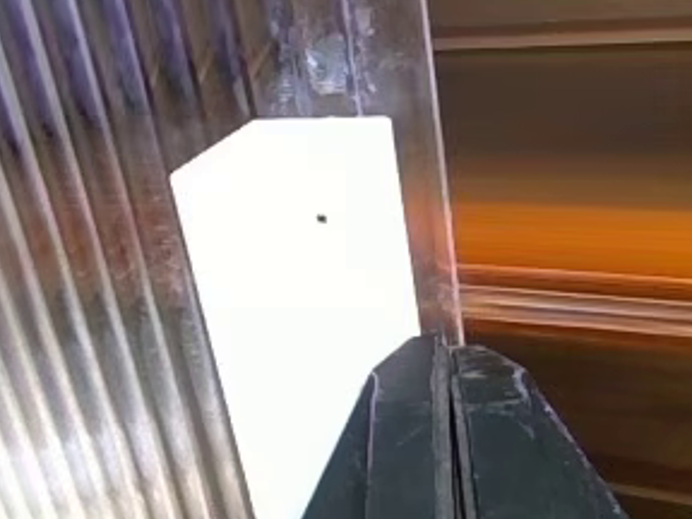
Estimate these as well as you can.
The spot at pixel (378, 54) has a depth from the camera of 123 mm.
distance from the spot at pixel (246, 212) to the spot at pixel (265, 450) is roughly 36 mm
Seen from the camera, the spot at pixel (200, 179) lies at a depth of 137 mm.
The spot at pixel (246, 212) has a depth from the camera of 131 mm.
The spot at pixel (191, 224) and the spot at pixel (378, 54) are 37 mm apart.
